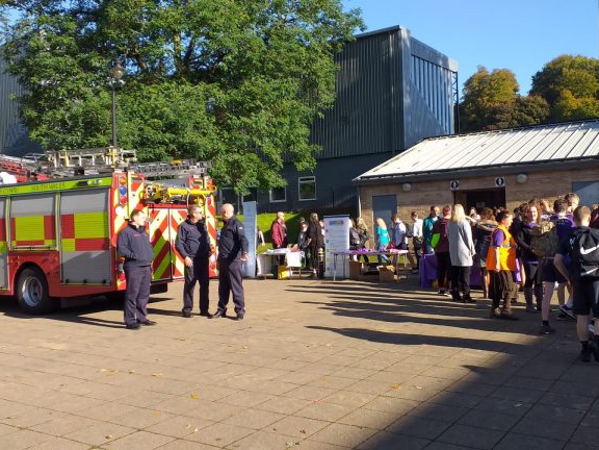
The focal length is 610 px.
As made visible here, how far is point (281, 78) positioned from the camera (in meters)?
22.9

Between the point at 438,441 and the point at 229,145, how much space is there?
17.1 meters

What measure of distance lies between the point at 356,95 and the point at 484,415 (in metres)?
25.0

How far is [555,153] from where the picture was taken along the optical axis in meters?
18.6

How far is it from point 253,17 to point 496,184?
10764 millimetres

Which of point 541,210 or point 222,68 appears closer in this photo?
point 541,210

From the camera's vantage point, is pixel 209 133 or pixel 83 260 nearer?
pixel 83 260

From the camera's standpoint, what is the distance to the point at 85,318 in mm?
10635

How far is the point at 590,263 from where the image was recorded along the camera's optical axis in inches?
243

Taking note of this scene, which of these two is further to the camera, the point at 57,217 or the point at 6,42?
the point at 6,42

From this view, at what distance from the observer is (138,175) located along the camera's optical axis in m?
10.6

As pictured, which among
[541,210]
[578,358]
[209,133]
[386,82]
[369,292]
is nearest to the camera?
[578,358]

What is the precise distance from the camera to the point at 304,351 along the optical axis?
737cm

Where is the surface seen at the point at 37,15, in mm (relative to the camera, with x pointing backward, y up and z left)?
(-21035, 7134, 8896)

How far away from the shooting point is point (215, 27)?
66.2ft

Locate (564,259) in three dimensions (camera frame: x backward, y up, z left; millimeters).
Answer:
(-6566, -380, -2889)

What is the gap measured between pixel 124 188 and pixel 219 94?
10788mm

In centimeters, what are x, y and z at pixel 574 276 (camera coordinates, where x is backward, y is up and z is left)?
(-632, -54, -289)

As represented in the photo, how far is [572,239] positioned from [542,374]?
1.49 meters

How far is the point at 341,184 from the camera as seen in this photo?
2959 centimetres

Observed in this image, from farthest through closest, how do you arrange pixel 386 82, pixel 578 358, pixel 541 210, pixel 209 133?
pixel 386 82, pixel 209 133, pixel 541 210, pixel 578 358

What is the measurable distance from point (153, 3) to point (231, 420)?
701 inches

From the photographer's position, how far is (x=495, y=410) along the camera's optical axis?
4898 millimetres
